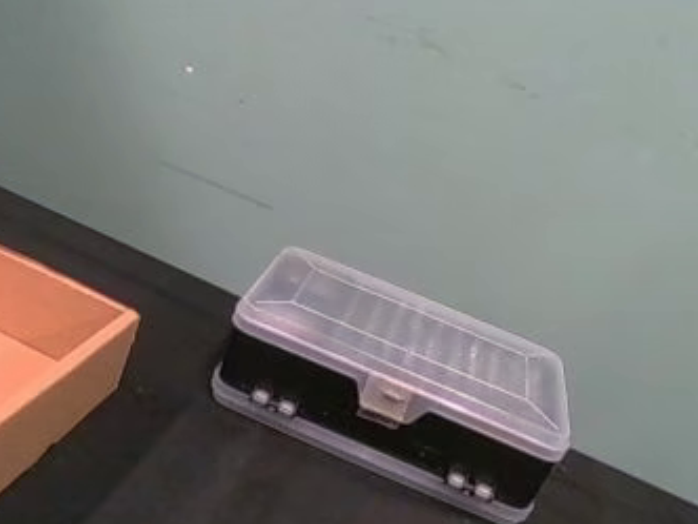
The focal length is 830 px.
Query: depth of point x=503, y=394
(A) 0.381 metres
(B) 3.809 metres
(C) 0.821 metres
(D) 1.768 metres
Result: (A)
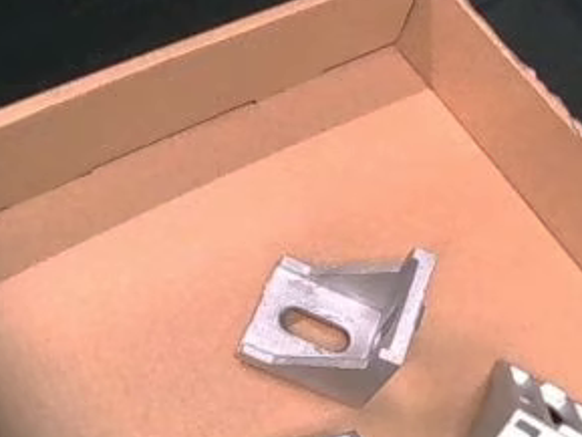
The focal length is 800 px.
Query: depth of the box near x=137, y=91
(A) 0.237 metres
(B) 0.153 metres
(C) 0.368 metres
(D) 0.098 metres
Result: (A)
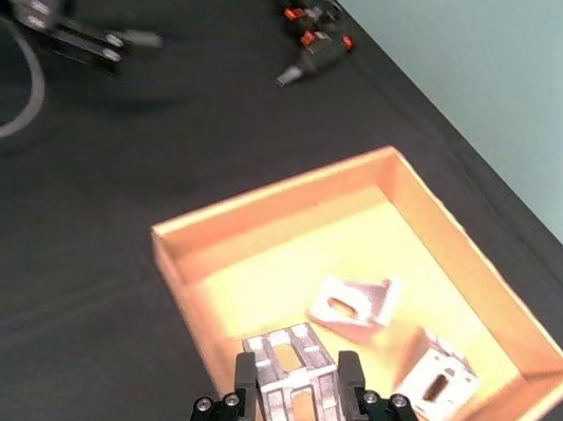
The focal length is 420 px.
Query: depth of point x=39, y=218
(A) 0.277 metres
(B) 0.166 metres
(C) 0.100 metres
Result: (A)
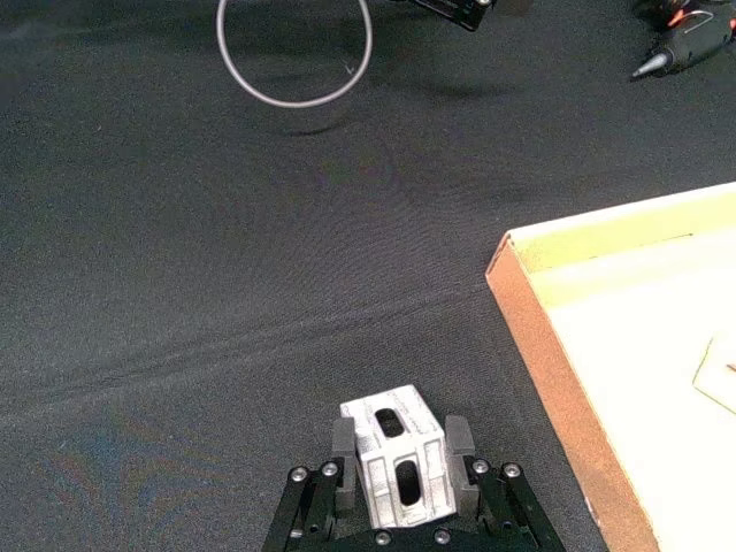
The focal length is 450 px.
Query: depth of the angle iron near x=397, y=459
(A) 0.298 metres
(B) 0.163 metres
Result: (B)
